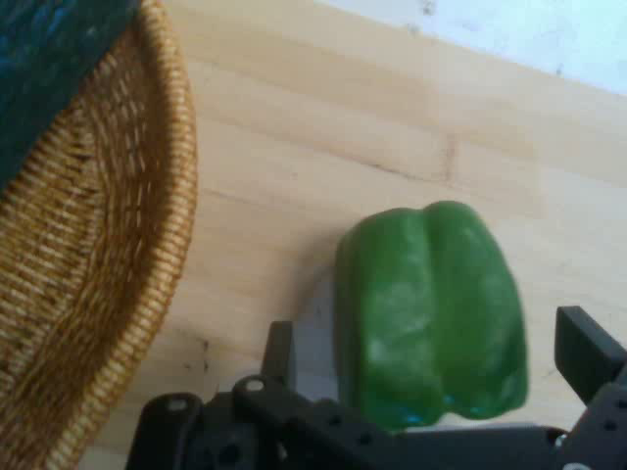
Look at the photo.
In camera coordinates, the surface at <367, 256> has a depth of 20 cm.
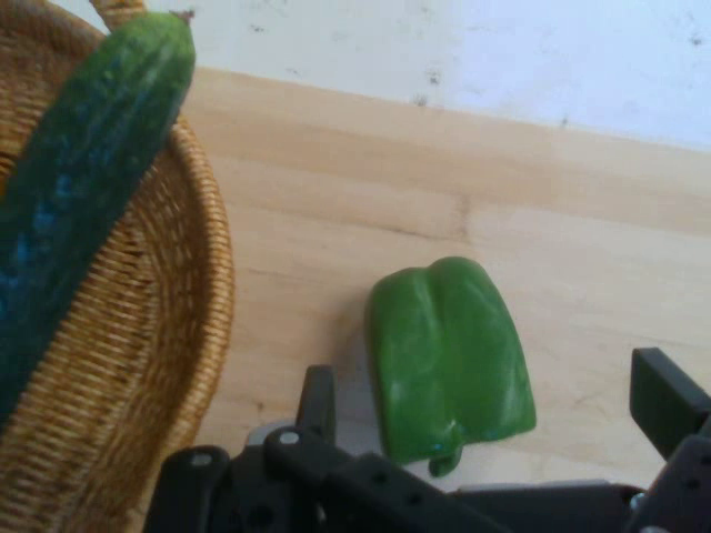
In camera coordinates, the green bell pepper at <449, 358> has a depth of 26 cm.
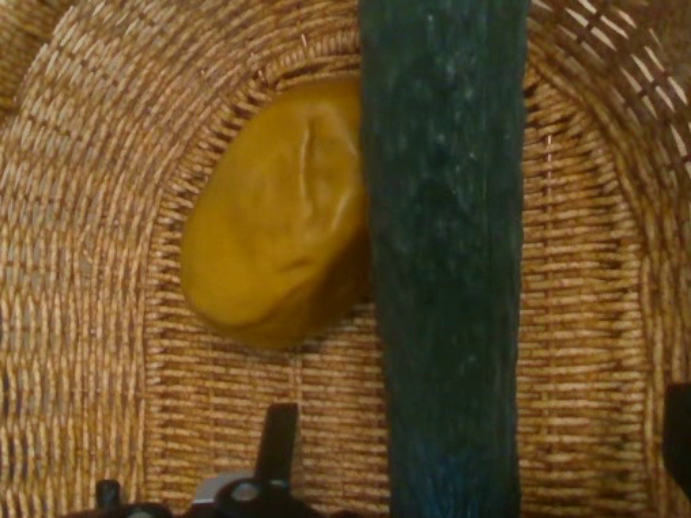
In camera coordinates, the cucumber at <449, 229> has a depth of 19 cm.
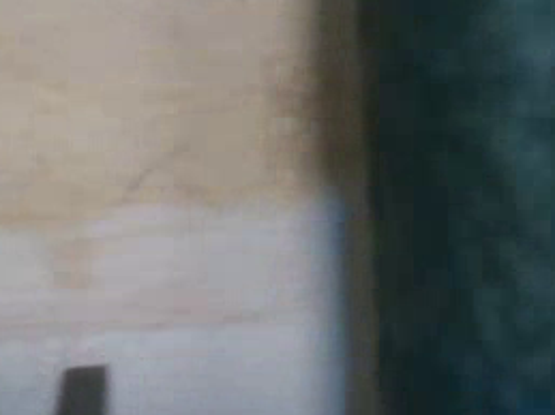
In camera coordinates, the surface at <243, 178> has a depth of 23 cm.
